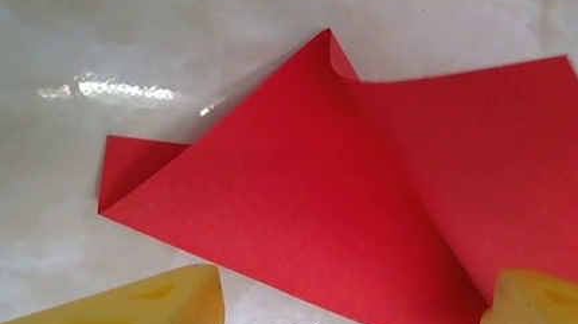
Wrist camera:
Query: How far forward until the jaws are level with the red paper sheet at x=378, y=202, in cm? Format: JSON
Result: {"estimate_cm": 6.3}
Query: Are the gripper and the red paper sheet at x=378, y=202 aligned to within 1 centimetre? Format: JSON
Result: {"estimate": false}
